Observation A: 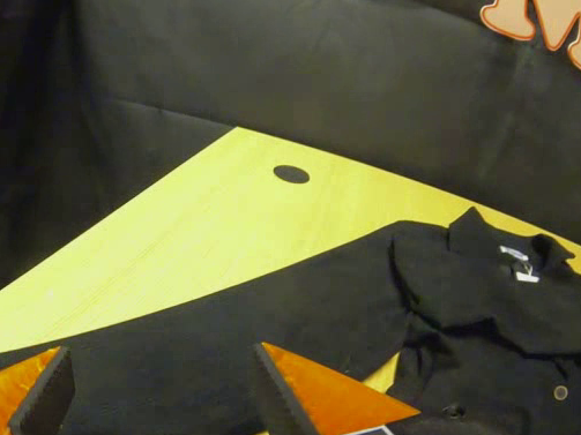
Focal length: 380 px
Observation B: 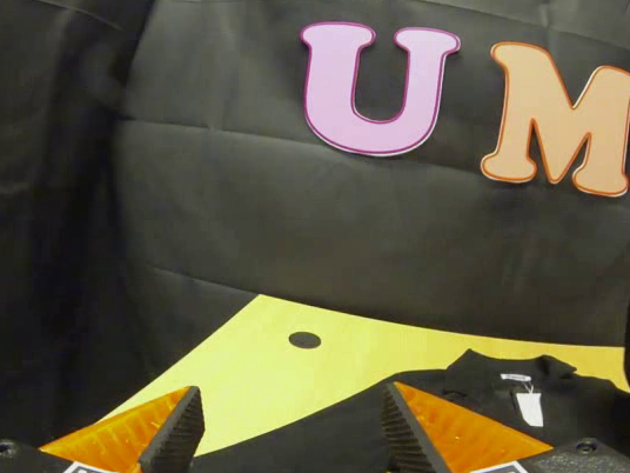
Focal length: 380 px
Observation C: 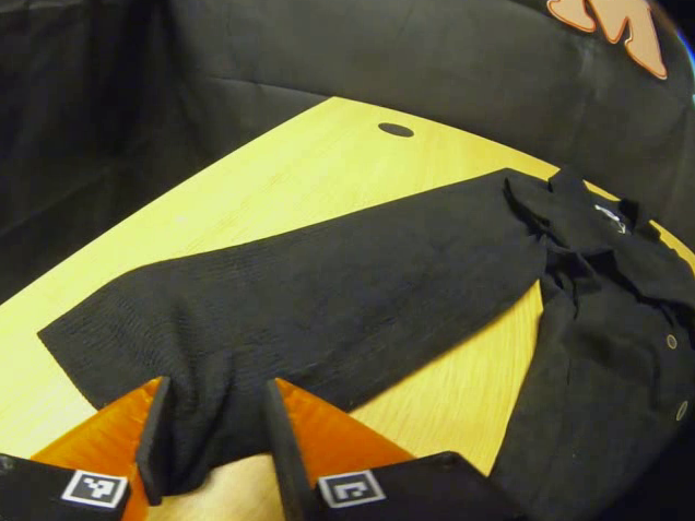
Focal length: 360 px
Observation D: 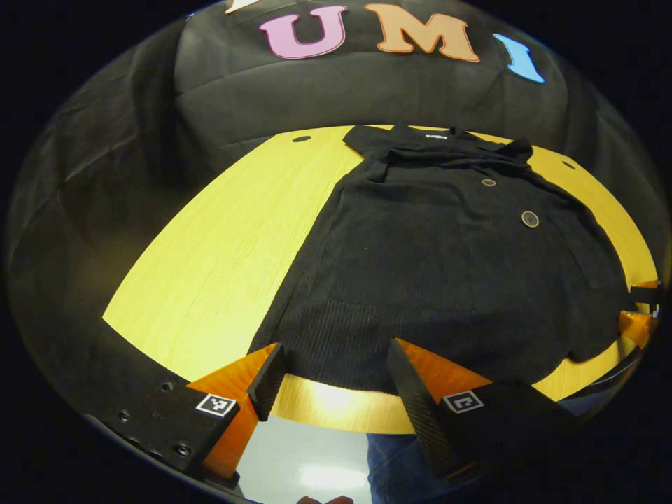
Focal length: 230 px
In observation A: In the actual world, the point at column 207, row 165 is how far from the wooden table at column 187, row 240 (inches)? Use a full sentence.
The point at column 207, row 165 and the wooden table at column 187, row 240 sit about 7.1 inches from each other.
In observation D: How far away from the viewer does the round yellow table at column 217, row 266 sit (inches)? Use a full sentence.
The estimated depth of the round yellow table at column 217, row 266 from the camera is 8.2 inches.
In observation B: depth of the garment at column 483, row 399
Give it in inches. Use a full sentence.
The photo places the garment at column 483, row 399 at a depth of 17.4 inches.
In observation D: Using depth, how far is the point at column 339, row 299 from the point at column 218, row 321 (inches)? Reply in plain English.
Straight-line distance, the point at column 339, row 299 to the point at column 218, row 321: 4.1 inches.
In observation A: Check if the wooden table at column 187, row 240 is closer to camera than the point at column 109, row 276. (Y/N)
N
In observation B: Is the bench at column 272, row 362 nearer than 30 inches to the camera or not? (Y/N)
Y
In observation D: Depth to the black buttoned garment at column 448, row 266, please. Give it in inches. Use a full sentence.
Along the camera's viewing axis, the black buttoned garment at column 448, row 266 is 6.5 inches out.
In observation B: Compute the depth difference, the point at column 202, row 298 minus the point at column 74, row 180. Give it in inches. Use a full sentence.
Along the optical axis, the point at column 202, row 298 is offset behind the point at column 74, row 180 by 5.2 inches.
